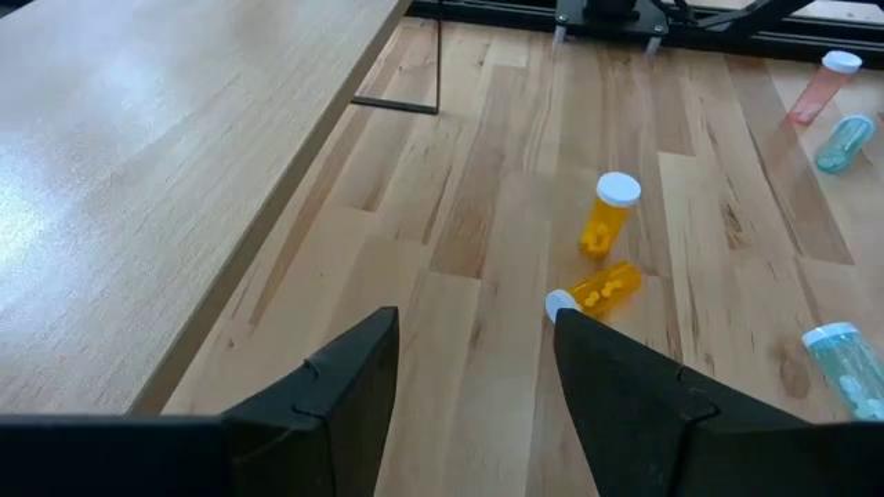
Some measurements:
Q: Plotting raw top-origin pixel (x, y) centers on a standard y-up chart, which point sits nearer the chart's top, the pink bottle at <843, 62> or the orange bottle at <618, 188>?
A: the orange bottle
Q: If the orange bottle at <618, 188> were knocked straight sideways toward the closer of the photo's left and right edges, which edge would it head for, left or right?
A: right
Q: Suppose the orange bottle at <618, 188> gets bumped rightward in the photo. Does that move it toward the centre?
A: no
